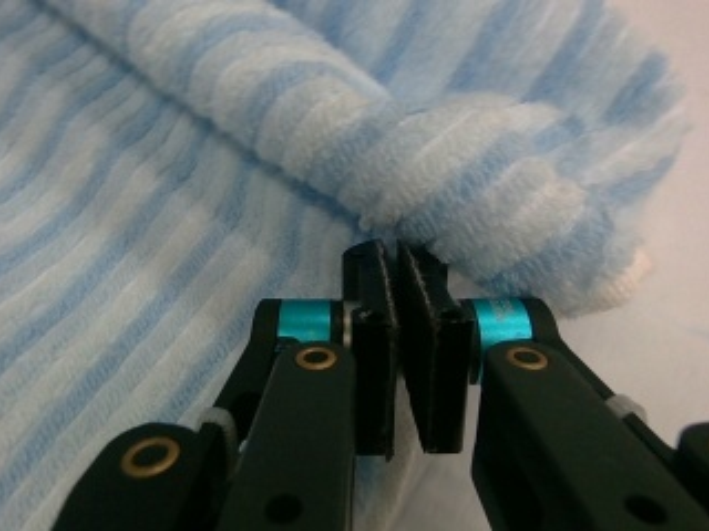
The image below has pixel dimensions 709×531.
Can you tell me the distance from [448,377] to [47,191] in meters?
0.105

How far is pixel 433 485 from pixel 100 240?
0.090 meters

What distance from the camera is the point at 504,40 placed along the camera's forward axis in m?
0.130

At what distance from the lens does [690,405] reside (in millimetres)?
108

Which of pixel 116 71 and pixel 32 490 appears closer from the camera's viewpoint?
pixel 32 490

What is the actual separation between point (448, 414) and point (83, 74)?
138 millimetres

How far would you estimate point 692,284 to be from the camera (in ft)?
0.399

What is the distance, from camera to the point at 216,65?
11.3 cm

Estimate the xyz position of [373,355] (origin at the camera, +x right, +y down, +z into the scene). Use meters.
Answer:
(0.003, 0.014, 0.076)

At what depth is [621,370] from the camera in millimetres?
111

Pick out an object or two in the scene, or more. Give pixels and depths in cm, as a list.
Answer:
- towel [94,222]: 11.0 cm

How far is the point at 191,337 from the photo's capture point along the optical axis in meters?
0.095

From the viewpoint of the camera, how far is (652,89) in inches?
4.73

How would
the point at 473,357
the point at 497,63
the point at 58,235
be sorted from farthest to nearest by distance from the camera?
the point at 497,63 > the point at 58,235 > the point at 473,357

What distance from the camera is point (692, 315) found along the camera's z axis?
0.387 feet

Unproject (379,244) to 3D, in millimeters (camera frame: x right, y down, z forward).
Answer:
(5, -4, 99)

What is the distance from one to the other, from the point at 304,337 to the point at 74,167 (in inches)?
3.35

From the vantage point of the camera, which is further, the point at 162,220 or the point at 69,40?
the point at 69,40
